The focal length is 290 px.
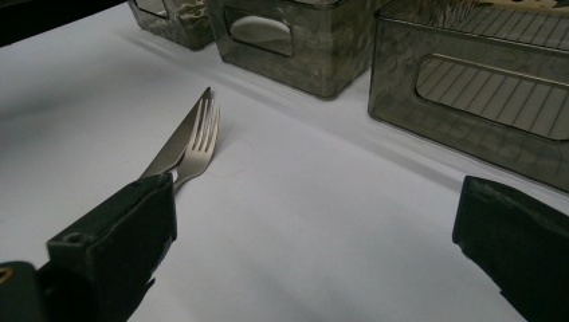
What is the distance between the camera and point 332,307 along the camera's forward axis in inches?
5.34

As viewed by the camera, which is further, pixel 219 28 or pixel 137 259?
pixel 219 28

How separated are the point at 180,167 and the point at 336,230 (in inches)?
4.71

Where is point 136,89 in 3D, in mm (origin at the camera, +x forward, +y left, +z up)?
(301, 153, 75)

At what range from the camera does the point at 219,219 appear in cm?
17.8

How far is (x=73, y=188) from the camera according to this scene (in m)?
0.21

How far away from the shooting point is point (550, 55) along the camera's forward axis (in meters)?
0.13

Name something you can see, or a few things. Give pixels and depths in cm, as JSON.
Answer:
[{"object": "plain steel table knife", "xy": [177, 144], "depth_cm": 22.6}, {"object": "steel fork", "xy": [201, 141], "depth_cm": 22.6}]

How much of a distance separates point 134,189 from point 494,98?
25.3 centimetres

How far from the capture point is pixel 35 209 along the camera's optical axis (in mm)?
204

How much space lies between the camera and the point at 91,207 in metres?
0.20

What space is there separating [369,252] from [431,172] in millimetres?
69

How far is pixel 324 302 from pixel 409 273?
1.75 inches

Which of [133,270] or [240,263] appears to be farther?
[240,263]

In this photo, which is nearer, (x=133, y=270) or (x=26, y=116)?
(x=133, y=270)

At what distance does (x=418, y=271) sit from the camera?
142mm

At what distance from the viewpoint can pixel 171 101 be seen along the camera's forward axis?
27.7 centimetres

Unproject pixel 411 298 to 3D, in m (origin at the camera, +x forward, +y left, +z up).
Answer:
(0.134, -0.059, -0.063)
